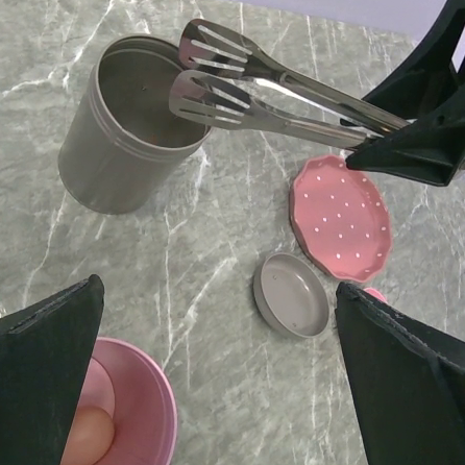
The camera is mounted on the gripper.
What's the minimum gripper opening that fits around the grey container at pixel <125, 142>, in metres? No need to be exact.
0.10 metres.
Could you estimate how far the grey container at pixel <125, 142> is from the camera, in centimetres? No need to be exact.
31 centimetres.
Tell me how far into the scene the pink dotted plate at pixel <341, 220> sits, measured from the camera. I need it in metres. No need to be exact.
0.61 metres.
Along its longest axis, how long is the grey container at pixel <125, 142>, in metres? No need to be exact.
0.18 metres.
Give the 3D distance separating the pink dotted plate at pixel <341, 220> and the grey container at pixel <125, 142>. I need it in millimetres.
390 millimetres.
